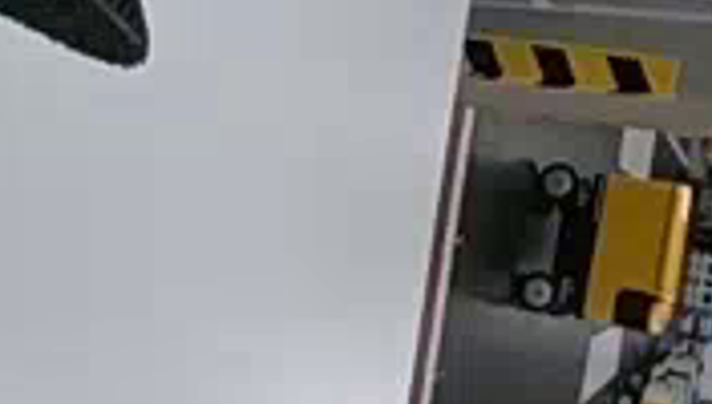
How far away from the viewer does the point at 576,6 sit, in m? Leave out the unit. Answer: 2.07
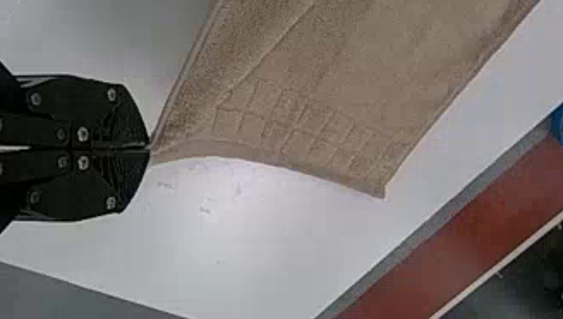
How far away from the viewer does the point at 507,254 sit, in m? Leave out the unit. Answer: 2.55
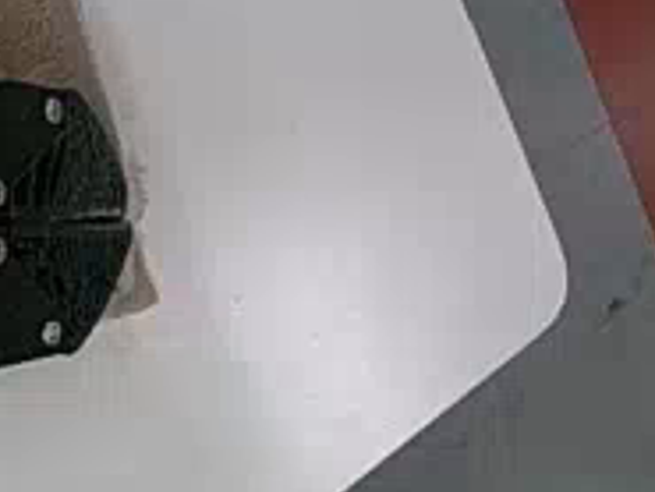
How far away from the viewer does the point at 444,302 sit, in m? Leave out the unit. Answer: 0.39
